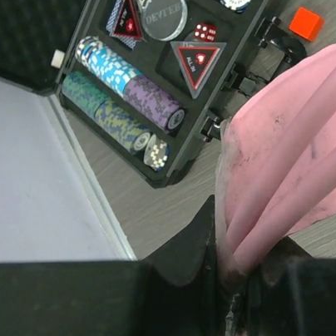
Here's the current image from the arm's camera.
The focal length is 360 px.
The estimated depth of the small red cube at pixel (306, 23) from the camera is 34.7 centimeters.
Of the two, the case at pixel (77, 8) and the spot at (23, 220), the farther is the spot at (23, 220).
Relative to the camera, the spot at (301, 275) sits at a depth of 3.7 centimeters.
